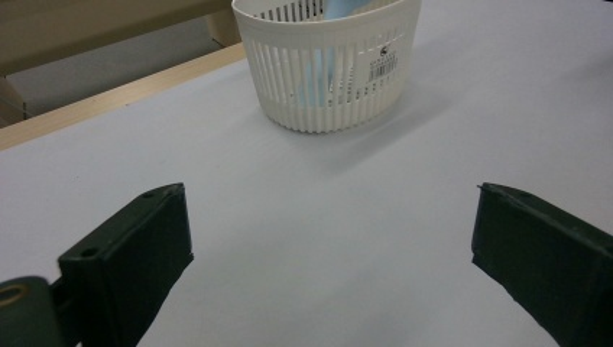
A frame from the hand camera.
what depth is the basket seen at (328, 80) at
In m, please.
0.237 m.
Depth estimate for the point at (265, 184), please. In m, please.
0.251 m.
Need to know the nearer one: the point at (83, 113) or the point at (307, 245).
The point at (307, 245).
what depth is the point at (509, 142) at
In m, please.
0.266 m.
Does the point at (337, 67) or the point at (31, 135) sit farther from the camera?
The point at (31, 135).
Give me the range from the camera to the point at (23, 161). In m, please.
0.290 m.
The point at (265, 184) is how far from the basket seen at (328, 80) in m?
0.094 m.
